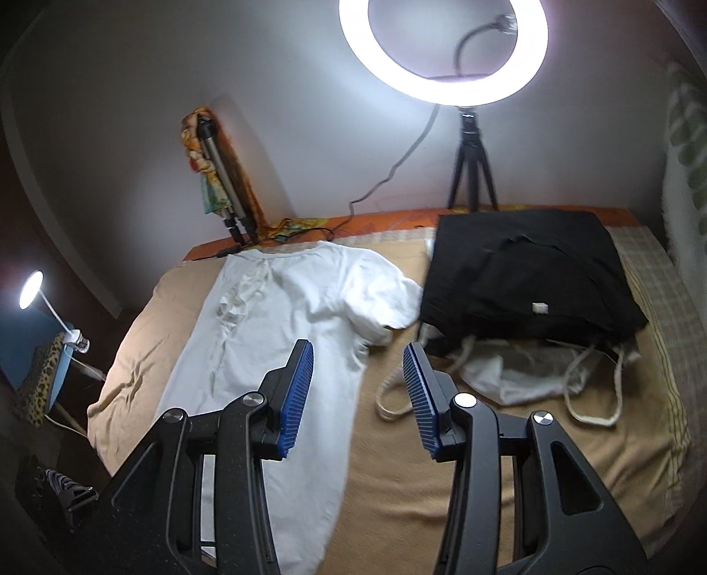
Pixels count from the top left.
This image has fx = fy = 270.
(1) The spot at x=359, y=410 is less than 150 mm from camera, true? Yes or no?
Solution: No
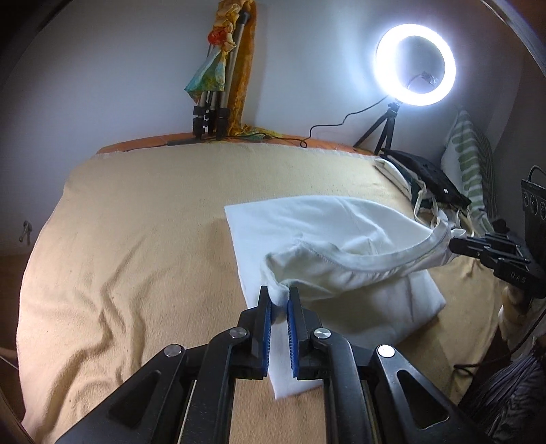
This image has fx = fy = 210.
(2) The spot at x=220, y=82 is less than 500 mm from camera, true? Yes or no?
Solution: Yes
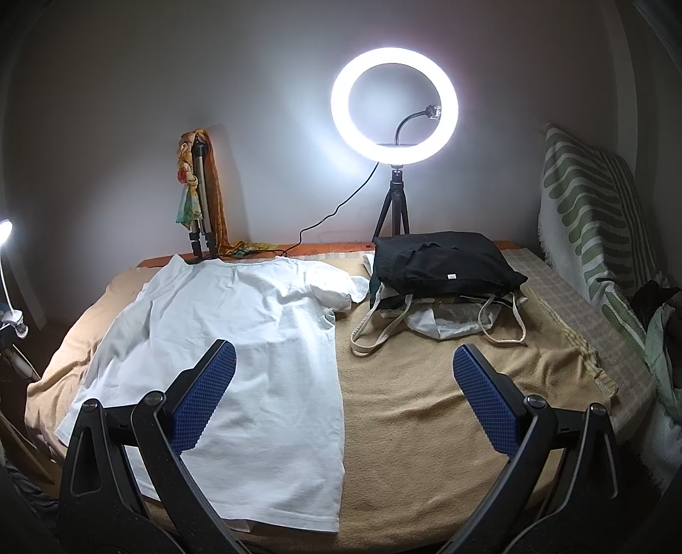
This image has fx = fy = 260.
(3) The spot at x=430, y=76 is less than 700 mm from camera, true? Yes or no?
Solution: Yes
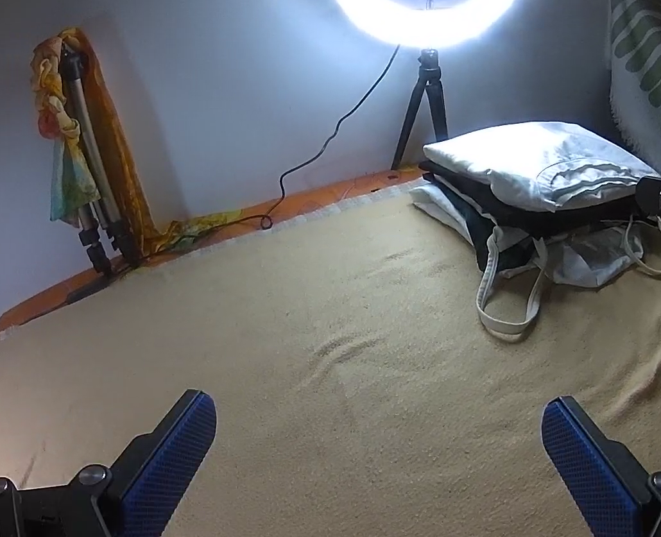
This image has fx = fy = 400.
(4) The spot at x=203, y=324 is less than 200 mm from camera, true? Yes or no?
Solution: No
